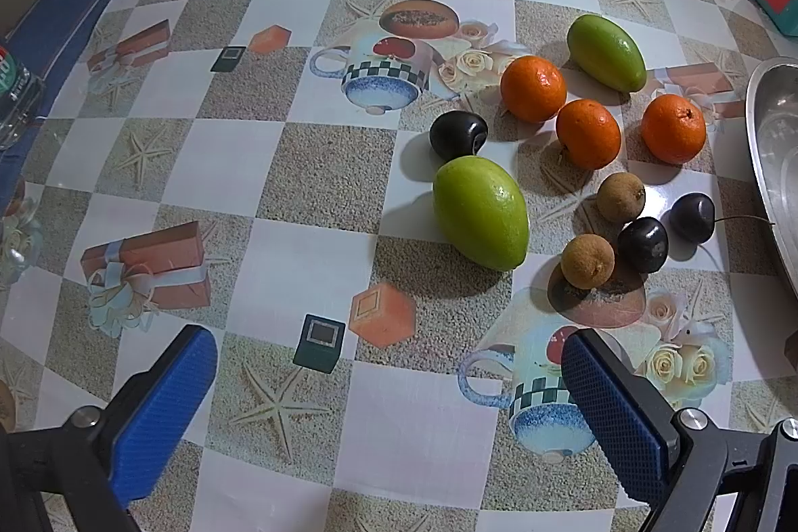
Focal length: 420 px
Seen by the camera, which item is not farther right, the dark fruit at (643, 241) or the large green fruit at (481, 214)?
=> the large green fruit
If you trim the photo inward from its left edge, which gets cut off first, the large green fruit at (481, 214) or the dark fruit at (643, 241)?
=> the large green fruit
